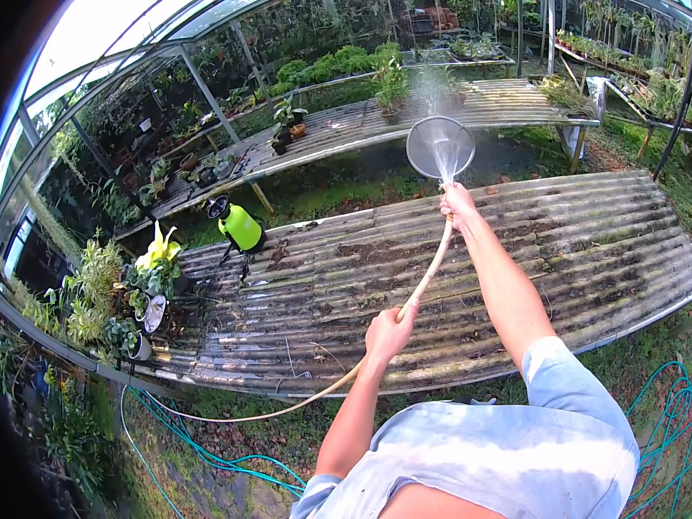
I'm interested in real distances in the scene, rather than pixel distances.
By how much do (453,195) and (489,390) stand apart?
1.196 meters

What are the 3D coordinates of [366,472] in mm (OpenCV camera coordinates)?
(13, 250, 239)

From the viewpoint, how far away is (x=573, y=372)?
203 mm

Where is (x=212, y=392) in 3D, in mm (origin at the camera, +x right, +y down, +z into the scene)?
(-1003, 930, 1572)

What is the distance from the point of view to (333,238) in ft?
4.594

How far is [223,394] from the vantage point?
1.557 meters

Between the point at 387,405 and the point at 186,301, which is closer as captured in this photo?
the point at 387,405

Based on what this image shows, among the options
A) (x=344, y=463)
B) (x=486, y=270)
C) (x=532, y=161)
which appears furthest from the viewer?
(x=532, y=161)

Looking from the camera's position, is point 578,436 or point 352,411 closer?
point 578,436

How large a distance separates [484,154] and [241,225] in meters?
1.952

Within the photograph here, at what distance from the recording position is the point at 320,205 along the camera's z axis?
230.6 centimetres

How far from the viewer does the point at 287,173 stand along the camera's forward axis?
8.836 ft

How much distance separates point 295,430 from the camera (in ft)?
4.415

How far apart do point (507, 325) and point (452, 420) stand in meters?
0.178

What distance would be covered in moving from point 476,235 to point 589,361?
4.614ft

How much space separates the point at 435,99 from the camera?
5.164 feet

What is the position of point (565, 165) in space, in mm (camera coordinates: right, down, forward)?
(1960, -897, 1697)

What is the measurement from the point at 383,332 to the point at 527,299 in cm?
25.9

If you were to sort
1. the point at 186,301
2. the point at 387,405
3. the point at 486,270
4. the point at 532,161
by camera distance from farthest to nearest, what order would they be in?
1. the point at 532,161
2. the point at 186,301
3. the point at 387,405
4. the point at 486,270

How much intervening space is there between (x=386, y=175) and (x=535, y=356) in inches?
84.36

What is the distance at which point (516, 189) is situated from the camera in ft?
3.842

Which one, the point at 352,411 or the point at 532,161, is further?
the point at 532,161

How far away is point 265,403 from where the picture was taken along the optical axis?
4.871 ft
